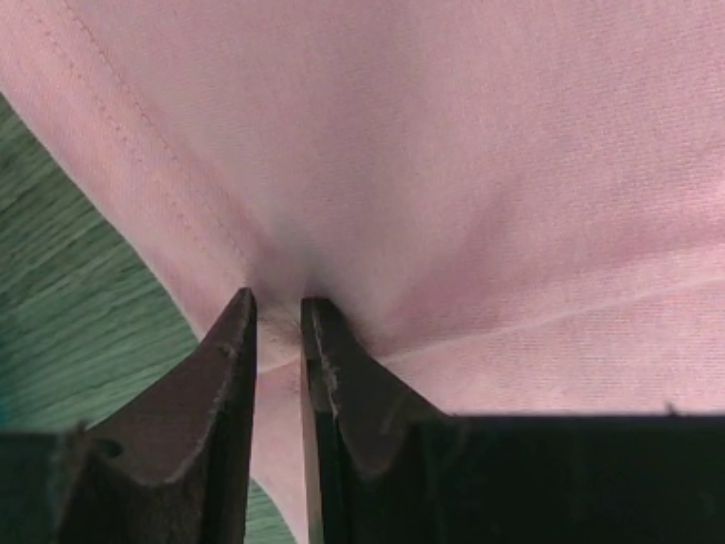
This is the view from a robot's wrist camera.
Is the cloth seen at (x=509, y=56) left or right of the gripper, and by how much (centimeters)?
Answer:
3.6 cm to the right
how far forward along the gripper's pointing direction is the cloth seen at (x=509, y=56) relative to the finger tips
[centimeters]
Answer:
1.2 cm
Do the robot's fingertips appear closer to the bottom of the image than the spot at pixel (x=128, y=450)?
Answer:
no
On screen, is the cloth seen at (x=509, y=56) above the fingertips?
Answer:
yes
